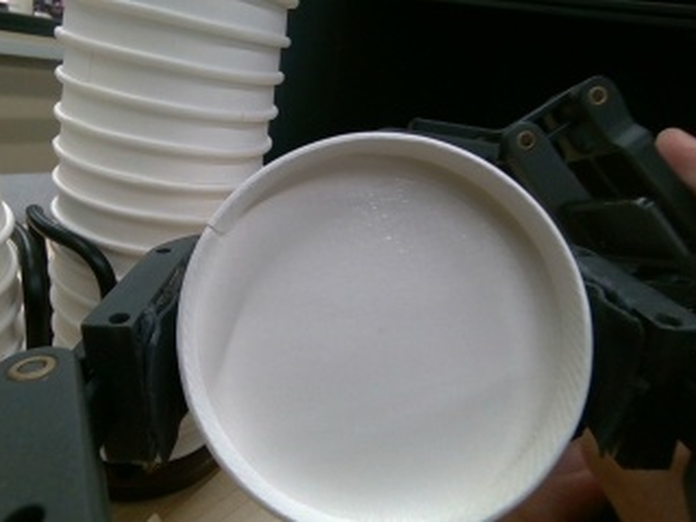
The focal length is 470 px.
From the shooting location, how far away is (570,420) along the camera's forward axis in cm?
7.8

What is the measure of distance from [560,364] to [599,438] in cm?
1.5

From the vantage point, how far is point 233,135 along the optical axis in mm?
177

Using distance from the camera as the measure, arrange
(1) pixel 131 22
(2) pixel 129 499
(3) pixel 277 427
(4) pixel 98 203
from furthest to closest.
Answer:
1. (2) pixel 129 499
2. (4) pixel 98 203
3. (1) pixel 131 22
4. (3) pixel 277 427

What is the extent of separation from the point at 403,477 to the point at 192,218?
0.430 feet

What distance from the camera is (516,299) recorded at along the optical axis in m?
0.087

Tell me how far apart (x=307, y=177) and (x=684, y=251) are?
0.406ft

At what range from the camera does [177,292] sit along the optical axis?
0.086 metres

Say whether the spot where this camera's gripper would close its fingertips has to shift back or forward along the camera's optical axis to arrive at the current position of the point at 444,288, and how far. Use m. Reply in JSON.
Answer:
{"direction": "back", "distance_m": 0.027}

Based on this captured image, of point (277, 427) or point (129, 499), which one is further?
point (129, 499)

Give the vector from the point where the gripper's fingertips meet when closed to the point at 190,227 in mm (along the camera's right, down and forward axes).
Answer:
(-63, -21, 65)

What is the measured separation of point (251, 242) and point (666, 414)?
75mm

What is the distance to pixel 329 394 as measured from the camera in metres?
0.083

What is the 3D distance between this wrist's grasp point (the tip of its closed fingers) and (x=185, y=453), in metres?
0.172

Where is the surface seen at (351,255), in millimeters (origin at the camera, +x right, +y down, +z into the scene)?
(0, -1, 87)

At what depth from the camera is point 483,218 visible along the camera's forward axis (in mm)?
88

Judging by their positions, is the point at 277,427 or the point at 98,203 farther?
the point at 98,203

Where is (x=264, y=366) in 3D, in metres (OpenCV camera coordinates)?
(-0.015, 0.019, 0.083)

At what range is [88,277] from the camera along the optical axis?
179 millimetres

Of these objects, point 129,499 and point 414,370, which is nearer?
point 414,370

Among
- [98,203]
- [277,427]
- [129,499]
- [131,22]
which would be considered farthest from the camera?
[129,499]

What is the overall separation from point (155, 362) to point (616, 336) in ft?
0.252

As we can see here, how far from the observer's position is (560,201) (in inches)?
6.39

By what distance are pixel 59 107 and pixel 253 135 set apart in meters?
0.075

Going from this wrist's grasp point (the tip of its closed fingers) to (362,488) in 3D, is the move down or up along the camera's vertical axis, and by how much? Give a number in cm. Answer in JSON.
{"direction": "down", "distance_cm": 3.0}

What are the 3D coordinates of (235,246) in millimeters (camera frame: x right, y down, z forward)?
(-20, -3, 84)

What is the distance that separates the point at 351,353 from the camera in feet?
0.277
